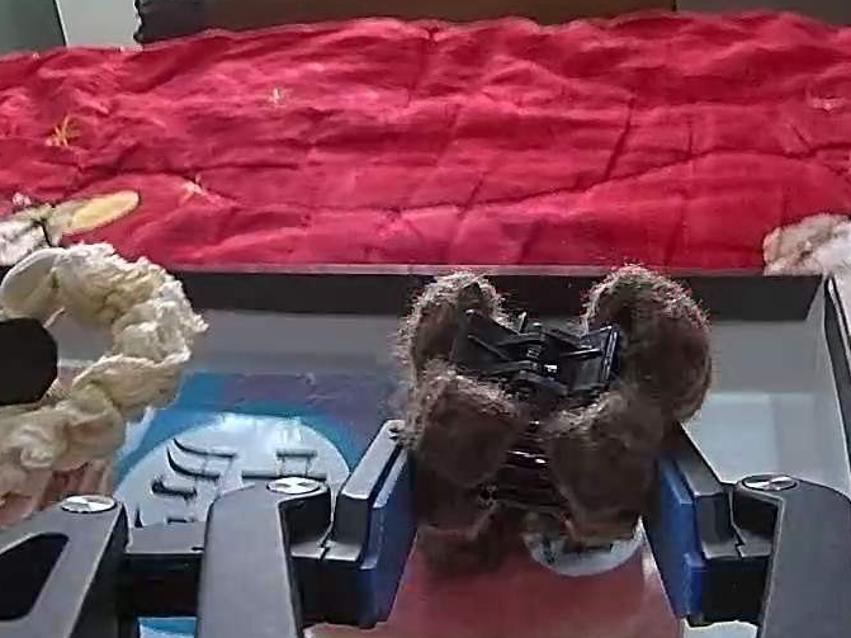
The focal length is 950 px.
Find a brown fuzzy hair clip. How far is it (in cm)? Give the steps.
Position in the image: (500, 459)
Edge pixels: (399, 424), (697, 410)
Size in the image = √((697 − 399)² + (424 − 410)²) = 298 px
Physical size ≈ 4.3 cm
Distance = focal length × physical size / size in the image = 950 × 4.3 / 298 = 13.7 cm
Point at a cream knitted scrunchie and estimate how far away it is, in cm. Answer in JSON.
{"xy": [0, 454], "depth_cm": 16.7}
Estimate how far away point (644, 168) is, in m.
0.40
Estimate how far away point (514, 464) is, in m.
0.13
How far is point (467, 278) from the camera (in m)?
0.15
